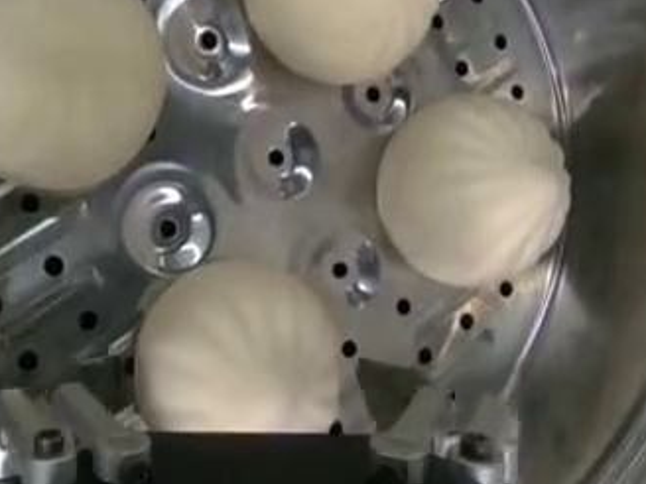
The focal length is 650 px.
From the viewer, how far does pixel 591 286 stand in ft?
0.911

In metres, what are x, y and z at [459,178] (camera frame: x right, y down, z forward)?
(0.046, -0.023, 0.236)

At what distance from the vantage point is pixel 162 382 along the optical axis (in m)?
0.226

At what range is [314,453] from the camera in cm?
16.1

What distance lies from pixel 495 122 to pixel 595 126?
63 millimetres

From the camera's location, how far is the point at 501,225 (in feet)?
0.772

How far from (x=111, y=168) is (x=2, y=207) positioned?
0.045 m

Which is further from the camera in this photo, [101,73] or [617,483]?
[617,483]

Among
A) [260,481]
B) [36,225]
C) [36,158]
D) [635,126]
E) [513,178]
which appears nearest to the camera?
[260,481]

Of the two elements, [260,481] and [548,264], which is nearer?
[260,481]

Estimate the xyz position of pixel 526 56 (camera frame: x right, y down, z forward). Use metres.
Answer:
(0.085, -0.080, 0.290)

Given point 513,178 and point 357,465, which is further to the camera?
point 513,178

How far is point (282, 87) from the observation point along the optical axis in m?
0.249

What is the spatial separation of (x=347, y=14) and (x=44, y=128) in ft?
0.357

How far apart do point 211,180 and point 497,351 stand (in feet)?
0.462

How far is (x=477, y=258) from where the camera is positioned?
0.241 meters

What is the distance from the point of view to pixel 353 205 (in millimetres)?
261

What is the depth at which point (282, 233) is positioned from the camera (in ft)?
0.815

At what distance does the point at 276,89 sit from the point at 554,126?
4.83 inches

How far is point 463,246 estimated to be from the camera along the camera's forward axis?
0.787 ft

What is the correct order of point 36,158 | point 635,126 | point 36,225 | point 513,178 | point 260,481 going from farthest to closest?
point 635,126 → point 513,178 → point 36,225 → point 36,158 → point 260,481

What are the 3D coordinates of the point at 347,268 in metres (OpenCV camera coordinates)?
(0.008, 0.010, 0.263)

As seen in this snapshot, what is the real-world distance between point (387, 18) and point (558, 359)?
0.151 metres
